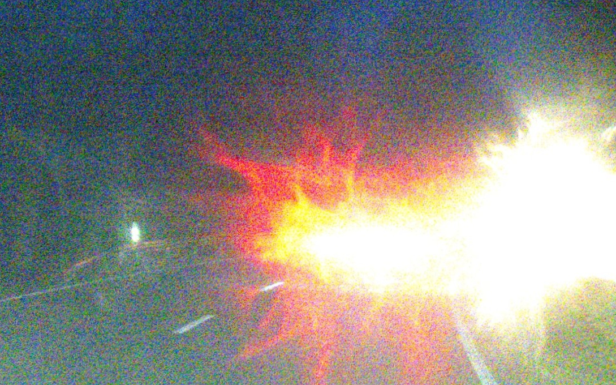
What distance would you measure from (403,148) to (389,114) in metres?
0.53

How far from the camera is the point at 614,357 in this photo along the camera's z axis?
17.3 metres

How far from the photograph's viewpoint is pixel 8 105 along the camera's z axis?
53794 mm

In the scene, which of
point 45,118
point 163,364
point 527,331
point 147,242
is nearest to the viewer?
point 163,364

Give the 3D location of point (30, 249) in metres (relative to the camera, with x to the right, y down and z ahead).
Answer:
(-7.79, 1.60, 54.49)

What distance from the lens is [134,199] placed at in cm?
5888

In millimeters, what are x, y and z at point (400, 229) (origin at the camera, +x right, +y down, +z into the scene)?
(1344, 529, 28199)

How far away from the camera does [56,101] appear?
54503mm

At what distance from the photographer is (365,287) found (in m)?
28.2

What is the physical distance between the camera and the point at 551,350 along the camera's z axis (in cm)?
1801

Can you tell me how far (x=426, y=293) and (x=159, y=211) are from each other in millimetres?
20879

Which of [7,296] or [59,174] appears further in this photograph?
[59,174]

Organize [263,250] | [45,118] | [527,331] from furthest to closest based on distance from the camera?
[45,118] > [263,250] > [527,331]

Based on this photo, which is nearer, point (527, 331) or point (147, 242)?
point (527, 331)

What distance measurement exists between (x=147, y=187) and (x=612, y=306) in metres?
37.3

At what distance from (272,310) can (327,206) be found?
170 cm

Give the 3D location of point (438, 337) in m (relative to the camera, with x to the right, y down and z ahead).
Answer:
(1.88, 2.09, 28.03)

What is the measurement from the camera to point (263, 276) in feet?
92.4

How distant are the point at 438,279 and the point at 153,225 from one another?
21034 millimetres

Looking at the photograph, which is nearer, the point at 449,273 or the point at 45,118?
the point at 449,273

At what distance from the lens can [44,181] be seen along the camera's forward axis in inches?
2142

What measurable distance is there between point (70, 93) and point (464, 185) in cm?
2788

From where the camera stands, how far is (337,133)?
1114 inches
